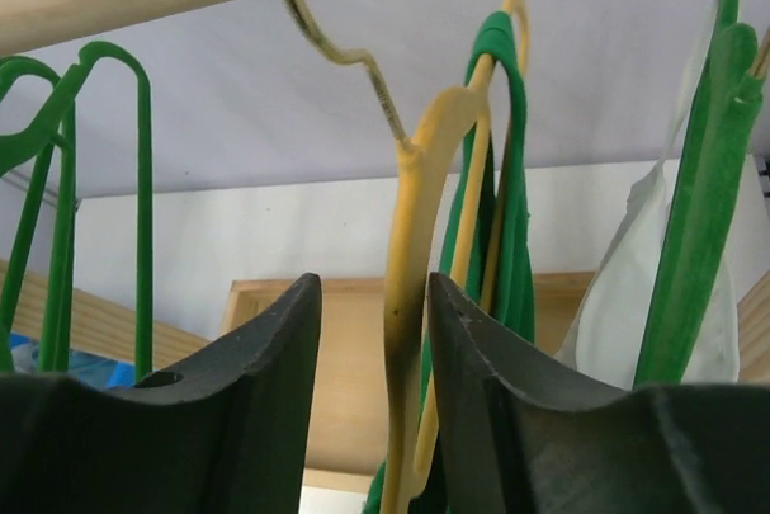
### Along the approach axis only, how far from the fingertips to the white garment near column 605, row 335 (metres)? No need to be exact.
~0.06 metres.

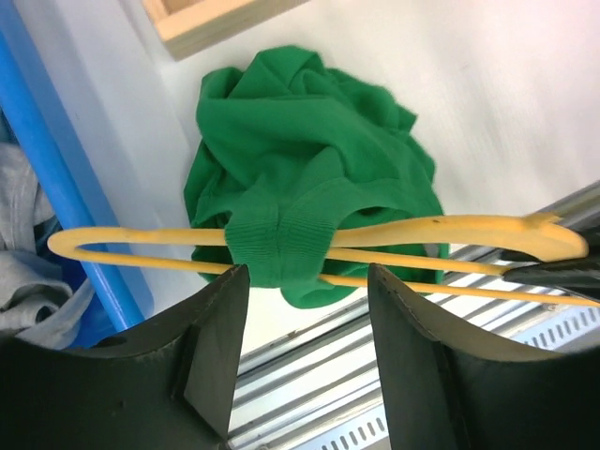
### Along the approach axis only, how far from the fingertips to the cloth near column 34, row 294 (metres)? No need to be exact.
~0.06 metres.

